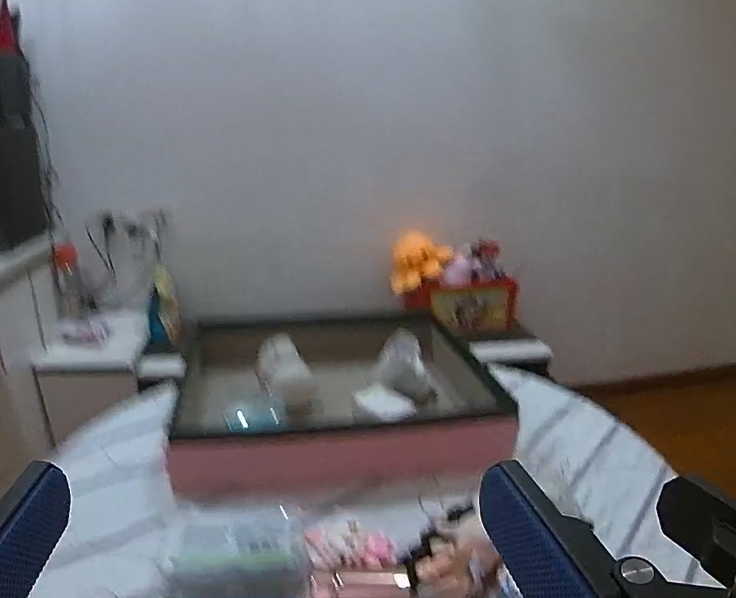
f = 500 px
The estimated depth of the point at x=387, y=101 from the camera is 1.44 m.
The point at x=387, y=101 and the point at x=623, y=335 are 1.30 m apart.
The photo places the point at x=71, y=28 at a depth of 1.18 m.
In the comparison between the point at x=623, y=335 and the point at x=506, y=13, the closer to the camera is the point at x=506, y=13.
